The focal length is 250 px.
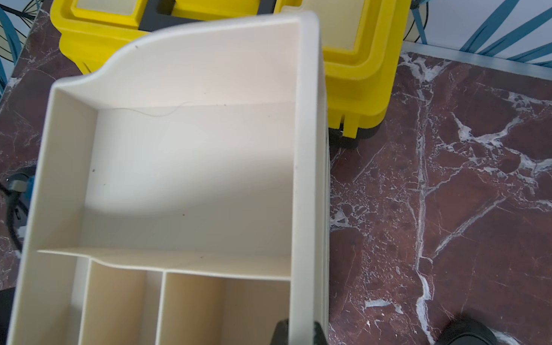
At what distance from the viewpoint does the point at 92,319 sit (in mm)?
139

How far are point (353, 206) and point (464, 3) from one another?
0.284 m

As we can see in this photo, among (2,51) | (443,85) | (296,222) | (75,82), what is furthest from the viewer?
(2,51)

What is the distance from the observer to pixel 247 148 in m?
0.157

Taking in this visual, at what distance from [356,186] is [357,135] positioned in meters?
0.129

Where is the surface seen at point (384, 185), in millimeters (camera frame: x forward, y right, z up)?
(351, 156, -18)

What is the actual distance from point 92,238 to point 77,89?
87 mm

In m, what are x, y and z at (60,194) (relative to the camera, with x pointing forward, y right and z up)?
(0.165, -0.130, -0.013)

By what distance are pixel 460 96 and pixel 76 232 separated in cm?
45.5

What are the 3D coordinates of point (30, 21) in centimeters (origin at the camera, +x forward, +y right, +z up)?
(62.6, -53.8, 30.8)

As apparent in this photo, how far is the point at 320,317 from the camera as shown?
0.084 m

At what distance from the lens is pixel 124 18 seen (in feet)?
0.877

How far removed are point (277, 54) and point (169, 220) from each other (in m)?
0.111

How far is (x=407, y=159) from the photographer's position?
0.351 metres

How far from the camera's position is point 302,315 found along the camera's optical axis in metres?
0.077

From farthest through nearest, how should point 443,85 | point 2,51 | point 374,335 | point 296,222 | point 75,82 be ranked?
point 2,51, point 443,85, point 374,335, point 75,82, point 296,222

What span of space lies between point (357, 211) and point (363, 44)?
0.212 meters

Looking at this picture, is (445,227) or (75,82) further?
(445,227)

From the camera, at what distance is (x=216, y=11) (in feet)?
0.865

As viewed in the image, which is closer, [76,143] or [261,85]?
[261,85]

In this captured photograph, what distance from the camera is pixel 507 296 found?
11.40 inches

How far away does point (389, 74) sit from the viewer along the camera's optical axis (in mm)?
216
